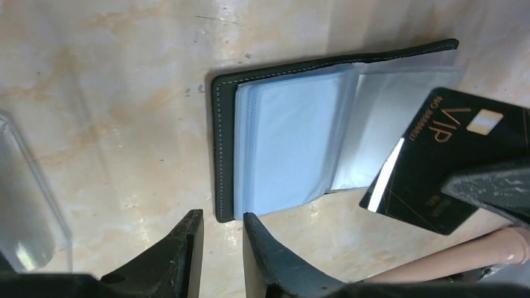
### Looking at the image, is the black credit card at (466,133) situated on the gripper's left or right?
right

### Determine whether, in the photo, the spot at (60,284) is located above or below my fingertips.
below

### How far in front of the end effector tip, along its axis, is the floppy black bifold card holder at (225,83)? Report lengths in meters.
0.055 meters

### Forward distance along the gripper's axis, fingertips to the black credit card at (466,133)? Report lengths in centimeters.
2.7 centimeters

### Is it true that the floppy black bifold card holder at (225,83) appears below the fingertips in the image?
no

